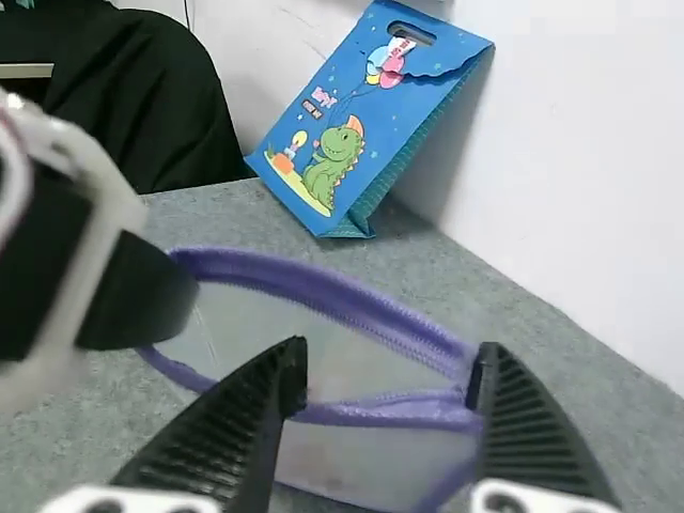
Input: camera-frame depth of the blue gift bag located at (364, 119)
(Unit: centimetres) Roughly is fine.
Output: 53 cm
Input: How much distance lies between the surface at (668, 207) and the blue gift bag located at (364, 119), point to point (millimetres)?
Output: 301 mm
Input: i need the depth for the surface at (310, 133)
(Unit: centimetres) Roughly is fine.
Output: 57 cm
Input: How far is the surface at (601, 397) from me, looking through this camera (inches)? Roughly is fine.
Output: 15 in
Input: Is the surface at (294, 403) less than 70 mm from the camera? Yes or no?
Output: no
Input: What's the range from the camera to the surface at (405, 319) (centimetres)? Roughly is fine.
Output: 14 cm
